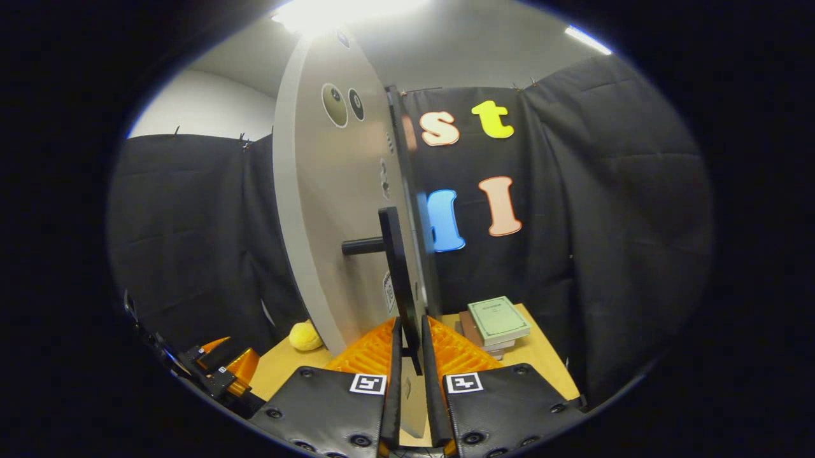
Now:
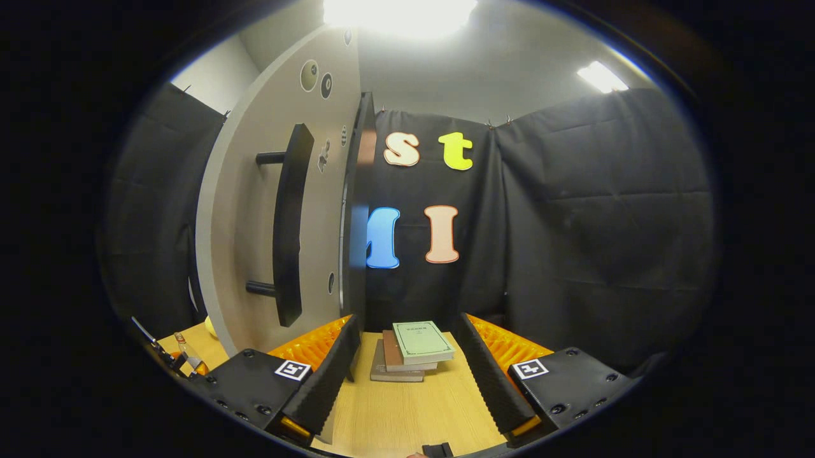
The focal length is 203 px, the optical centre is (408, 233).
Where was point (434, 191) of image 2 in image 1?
[483, 164]
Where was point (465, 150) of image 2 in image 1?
[501, 117]
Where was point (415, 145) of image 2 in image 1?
[450, 121]
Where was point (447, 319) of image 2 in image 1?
[518, 289]
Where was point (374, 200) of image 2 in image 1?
[427, 185]
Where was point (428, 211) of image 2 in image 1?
[482, 185]
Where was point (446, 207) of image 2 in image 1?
[499, 178]
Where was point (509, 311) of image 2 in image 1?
[576, 275]
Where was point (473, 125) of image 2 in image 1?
[500, 91]
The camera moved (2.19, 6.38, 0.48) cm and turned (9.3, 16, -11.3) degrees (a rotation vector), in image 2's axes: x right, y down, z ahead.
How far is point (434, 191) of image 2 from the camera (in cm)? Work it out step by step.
Match in image 1: (483, 164)
Lens distortion: too large to triangulate
Depth by eye ≈ 94.2 cm
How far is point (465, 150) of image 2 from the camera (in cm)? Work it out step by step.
Match in image 1: (501, 117)
Lens distortion: too large to triangulate
Depth by eye ≈ 98.9 cm
